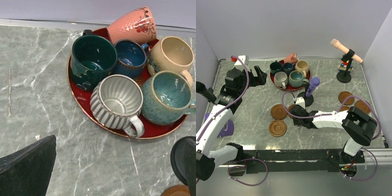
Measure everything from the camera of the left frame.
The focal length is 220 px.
1. Figure out the distance from the fingertips to the cups seen at [117, 100].
a: 15.5 centimeters b: 32.6 centimeters
b
2. Find the left/right offset of the red plate seen at [154, 133] relative to the tips of the gripper.
a: 6.0 centimeters right b: 6.0 centimeters left
a
3. How much farther forward along the gripper's axis is the red plate seen at [154, 133] than the fingertips?
a: 33.9 centimeters b: 19.5 centimeters c: 11.2 centimeters d: 58.9 centimeters
b
